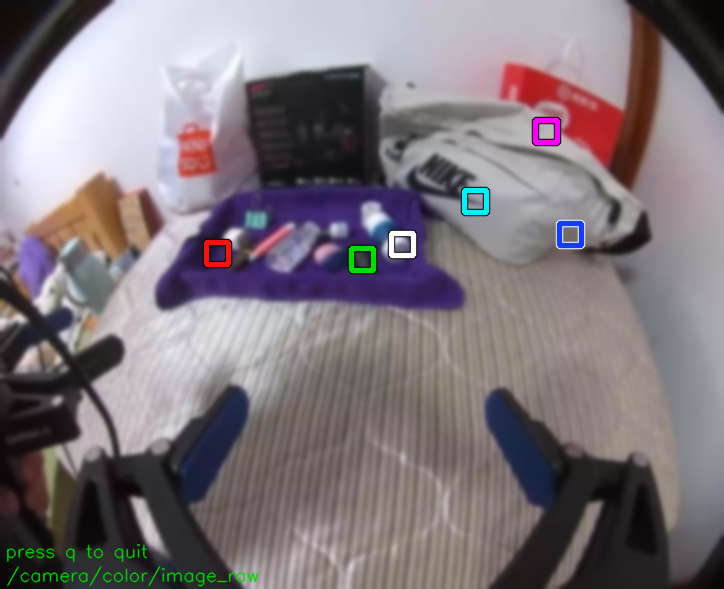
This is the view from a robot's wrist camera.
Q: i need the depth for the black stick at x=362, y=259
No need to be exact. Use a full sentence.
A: The estimated depth of the black stick at x=362, y=259 from the camera is 13 inches.
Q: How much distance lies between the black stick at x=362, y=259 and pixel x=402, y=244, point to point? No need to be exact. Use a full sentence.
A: The Euclidean distance from the black stick at x=362, y=259 to pixel x=402, y=244 measures 2 inches.
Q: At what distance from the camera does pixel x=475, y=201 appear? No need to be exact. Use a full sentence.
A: In this image, the depth of pixel x=475, y=201 is roughly 13 inches.
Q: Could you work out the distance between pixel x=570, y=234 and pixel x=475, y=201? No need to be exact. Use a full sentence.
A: The actual distance between pixel x=570, y=234 and pixel x=475, y=201 is close to 5 inches.
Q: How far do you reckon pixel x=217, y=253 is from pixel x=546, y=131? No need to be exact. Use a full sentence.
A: Pixel x=217, y=253 and pixel x=546, y=131 sit about 19 inches from each other.
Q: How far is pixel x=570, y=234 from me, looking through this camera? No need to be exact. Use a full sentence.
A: From where the picture was taken, pixel x=570, y=234 is about 11 inches away.
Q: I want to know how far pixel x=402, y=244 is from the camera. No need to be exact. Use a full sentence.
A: The z-distance from the camera to pixel x=402, y=244 is 13 inches.
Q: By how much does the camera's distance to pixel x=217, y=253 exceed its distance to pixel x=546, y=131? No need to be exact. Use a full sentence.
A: Seen from the camera, pixel x=217, y=253 lies further off than pixel x=546, y=131 by about 5 inches.
